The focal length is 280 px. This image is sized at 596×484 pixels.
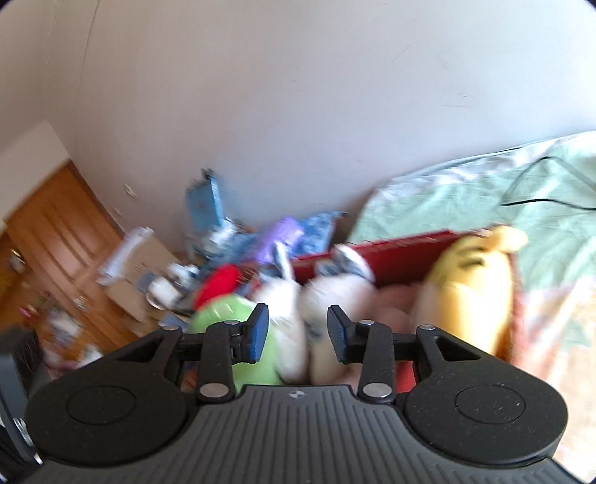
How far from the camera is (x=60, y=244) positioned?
5.773 ft

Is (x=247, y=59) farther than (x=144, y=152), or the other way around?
(x=144, y=152)

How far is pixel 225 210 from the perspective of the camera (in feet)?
3.679

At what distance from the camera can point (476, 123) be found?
45.7 cm

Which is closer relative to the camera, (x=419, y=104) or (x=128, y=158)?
(x=419, y=104)

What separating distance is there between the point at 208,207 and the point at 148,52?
663 mm

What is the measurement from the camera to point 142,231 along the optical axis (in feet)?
3.929

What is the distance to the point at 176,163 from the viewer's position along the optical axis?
1078 millimetres

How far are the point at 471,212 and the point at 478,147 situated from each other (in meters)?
0.204

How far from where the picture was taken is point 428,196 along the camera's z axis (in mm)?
509

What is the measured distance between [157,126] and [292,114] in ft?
2.158

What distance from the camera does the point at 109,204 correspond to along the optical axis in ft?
6.457

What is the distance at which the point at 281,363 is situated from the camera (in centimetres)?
24.9

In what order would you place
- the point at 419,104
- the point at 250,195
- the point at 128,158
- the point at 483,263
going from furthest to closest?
the point at 128,158 > the point at 250,195 > the point at 419,104 > the point at 483,263

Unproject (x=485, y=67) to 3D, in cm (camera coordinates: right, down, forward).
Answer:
(36.4, -34.2, 36.8)

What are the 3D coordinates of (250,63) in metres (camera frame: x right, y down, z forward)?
(-0.129, -0.476, 0.618)

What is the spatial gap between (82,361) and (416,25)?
2.688 metres

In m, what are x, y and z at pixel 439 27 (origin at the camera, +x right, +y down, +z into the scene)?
(0.271, -0.415, 0.362)

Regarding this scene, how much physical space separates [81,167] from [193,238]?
183.7cm

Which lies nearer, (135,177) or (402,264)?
(402,264)

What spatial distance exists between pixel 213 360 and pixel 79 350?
103.54 inches

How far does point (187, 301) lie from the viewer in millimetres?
791

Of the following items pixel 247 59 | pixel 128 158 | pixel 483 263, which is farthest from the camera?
pixel 128 158
